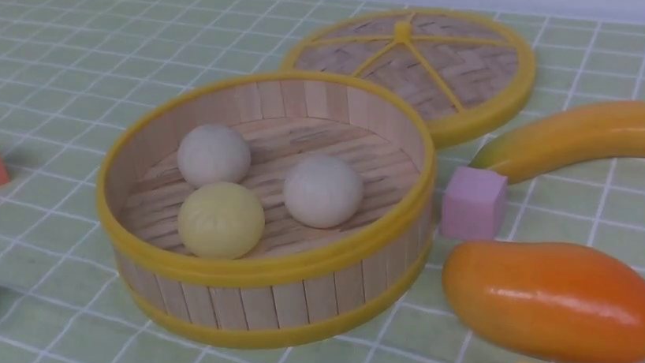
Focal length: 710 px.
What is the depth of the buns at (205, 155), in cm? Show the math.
Actual size: about 5.1 cm
Edges: (177, 159), (249, 149)
Apparent size = sqrt((249 - 177)^2 + (159 - 149)^2) = 73 px
Depth = focal length * actual size / apparent size = 710 * 5.1 / 73 = 49.6 cm
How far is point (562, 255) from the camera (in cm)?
38.4
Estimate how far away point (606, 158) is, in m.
0.526
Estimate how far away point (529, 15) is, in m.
0.705
